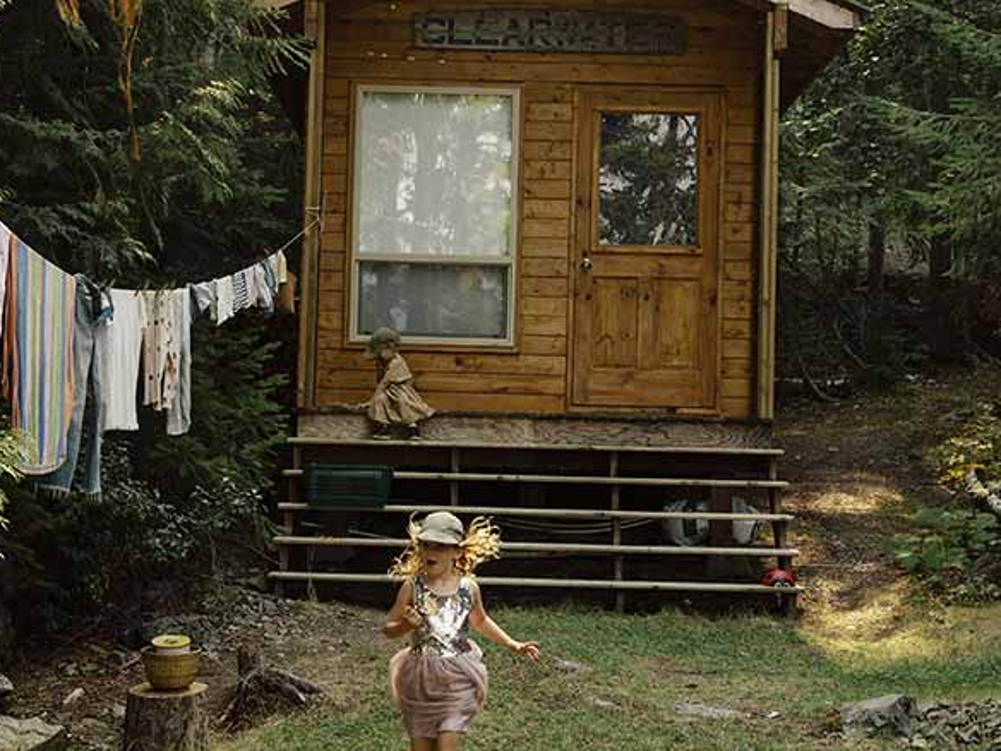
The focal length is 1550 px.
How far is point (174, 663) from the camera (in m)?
6.863
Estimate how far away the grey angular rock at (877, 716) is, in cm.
734.8
